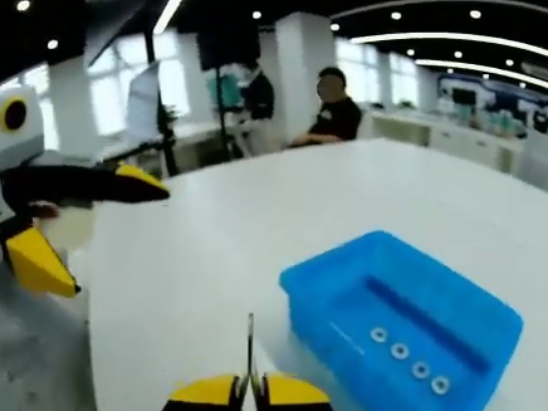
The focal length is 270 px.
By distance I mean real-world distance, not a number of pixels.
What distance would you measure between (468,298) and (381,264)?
0.318 ft

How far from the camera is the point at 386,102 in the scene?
194.16 inches

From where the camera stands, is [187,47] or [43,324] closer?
[43,324]

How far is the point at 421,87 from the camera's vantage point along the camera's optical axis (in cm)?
514.9

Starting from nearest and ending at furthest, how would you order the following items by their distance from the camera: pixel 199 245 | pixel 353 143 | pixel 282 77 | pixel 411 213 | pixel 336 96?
pixel 199 245 → pixel 411 213 → pixel 353 143 → pixel 336 96 → pixel 282 77

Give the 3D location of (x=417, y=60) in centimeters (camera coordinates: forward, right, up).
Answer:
(487.1, 336.9, 345.7)

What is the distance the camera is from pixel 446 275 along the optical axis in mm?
180

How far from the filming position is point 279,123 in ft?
13.568

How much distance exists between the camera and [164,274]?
0.293 m

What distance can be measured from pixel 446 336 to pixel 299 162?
616mm

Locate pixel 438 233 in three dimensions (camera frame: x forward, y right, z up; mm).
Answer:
(344, 247, -32)

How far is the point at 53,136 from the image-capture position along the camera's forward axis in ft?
8.833

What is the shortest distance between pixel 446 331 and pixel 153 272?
12.82 inches

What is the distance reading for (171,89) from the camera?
3428 mm

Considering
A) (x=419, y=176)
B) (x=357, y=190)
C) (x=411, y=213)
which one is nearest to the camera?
(x=411, y=213)

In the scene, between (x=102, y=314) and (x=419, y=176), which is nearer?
(x=102, y=314)

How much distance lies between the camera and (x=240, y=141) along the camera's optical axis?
231.6 cm

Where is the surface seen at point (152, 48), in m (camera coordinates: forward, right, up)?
(0.722, -0.385, 0.552)

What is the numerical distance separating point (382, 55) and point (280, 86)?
2504 millimetres

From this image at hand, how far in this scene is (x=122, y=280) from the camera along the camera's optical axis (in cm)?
28.2

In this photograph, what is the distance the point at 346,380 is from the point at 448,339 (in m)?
0.102

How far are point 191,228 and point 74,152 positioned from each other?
370.9 cm

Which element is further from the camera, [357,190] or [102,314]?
[357,190]
